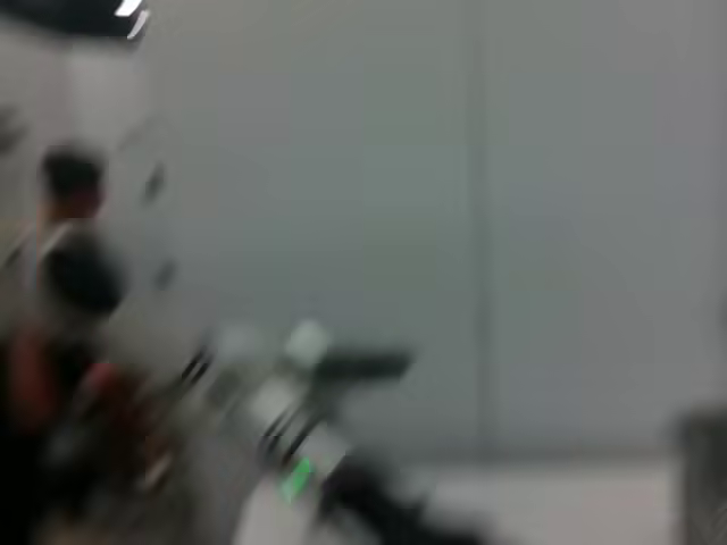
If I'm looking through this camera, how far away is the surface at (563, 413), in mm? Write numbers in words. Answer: Eight hundred seventy-six millimetres.
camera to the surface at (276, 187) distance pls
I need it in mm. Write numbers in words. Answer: Eight hundred sixty-seven millimetres.
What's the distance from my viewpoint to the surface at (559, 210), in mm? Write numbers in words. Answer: Eight hundred twenty-nine millimetres.
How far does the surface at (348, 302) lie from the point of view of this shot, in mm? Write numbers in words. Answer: Eight hundred eighty-three millimetres.
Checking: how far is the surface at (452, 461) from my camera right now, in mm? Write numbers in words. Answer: Nine hundred nine millimetres.
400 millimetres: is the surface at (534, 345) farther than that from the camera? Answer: Yep.
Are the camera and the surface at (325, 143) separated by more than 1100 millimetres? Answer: Nope.
